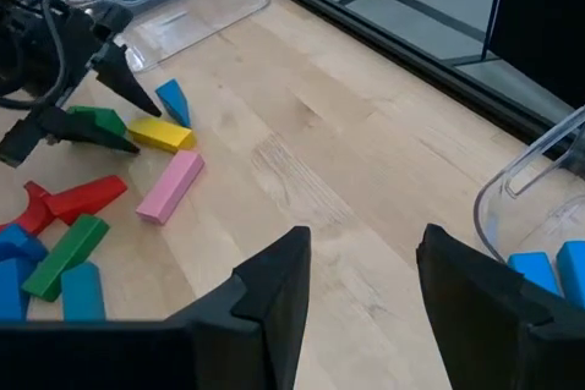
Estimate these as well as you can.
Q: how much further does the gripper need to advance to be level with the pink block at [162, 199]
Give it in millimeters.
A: approximately 226 millimeters
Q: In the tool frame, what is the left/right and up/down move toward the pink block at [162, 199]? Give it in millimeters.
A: left: 163 millimeters and down: 93 millimeters
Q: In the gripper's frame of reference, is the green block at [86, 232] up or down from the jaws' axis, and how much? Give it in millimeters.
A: down: 115 millimeters
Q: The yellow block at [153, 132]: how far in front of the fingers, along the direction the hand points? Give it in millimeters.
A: approximately 300 millimeters
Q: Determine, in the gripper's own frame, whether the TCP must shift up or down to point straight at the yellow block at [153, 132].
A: down
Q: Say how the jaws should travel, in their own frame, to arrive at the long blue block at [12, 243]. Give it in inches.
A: left: 10.9 inches, down: 4.6 inches and forward: 7.4 inches
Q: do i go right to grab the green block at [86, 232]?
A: no
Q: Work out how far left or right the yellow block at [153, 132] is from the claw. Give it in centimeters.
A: left: 19.6 centimeters
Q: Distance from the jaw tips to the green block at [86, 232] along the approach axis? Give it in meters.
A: approximately 0.206 meters
